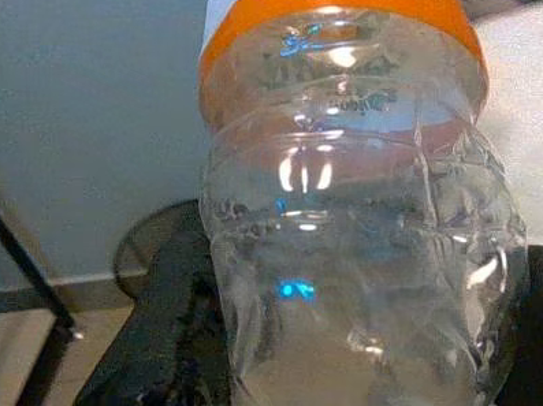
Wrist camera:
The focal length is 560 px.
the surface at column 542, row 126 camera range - 17.1in
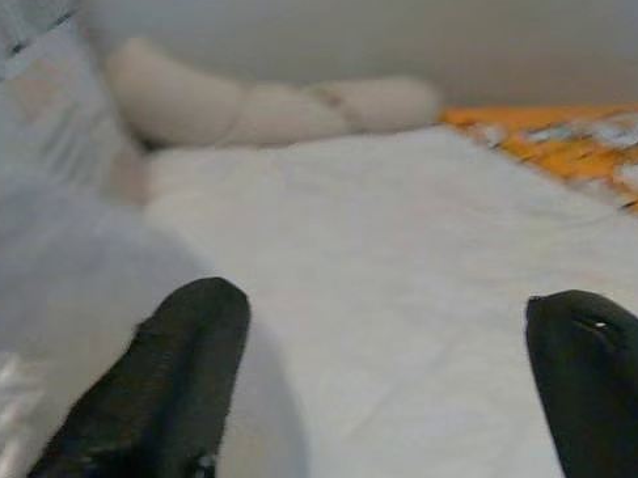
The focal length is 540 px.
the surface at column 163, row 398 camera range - 2.6in
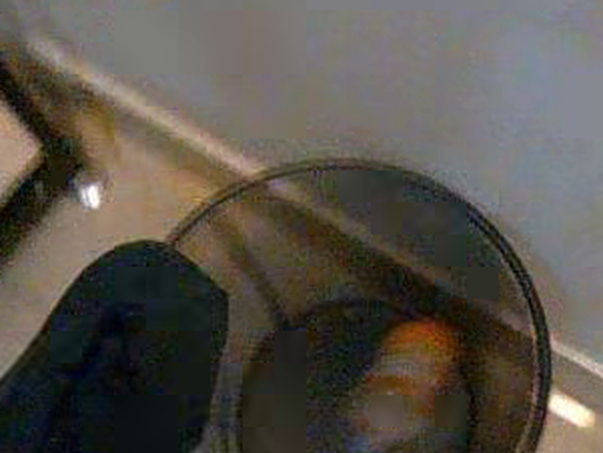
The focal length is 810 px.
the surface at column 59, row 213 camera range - 30.9in
